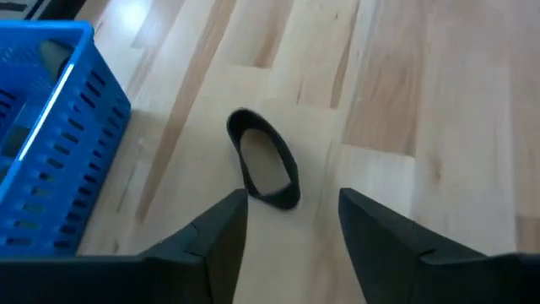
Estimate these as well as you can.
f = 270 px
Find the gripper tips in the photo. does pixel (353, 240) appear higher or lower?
lower

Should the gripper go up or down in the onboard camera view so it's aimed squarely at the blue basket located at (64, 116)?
up

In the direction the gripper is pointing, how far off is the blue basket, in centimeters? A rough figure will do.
3

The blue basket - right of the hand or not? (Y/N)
N

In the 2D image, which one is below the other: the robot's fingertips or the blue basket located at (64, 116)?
the robot's fingertips

